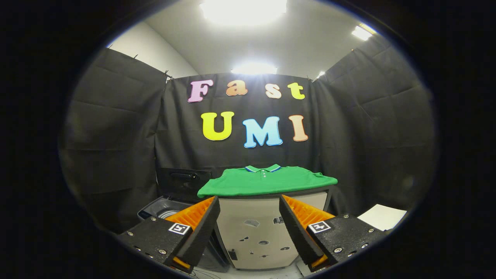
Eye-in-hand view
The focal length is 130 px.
Report the depth value at pixel (342, 217). I need it in cm. A rough figure will do. roughly 6 centimeters
Would you say the pale cabinet at pixel (255, 228) is behind pixel (166, 225), depth-wise, from the camera's view? yes
Estimate how far from the lens the washing machine at pixel (163, 207) is. I need it in cm. A rough figure will do. roughly 50 centimeters
How far does the camera sit from the green polo shirt at pixel (267, 180)? I need it in cm. A rough figure will do. roughly 40 centimeters
Distance of pixel (300, 87) from the lens? I need it in cm. A rough figure will do. roughly 126 centimeters
Nearer to camera: pixel (275, 54), or pixel (339, 164)? pixel (339, 164)
How far is pixel (271, 123) from me, looking through this camera? I need it in cm. A rough figure will do. roughly 118 centimeters
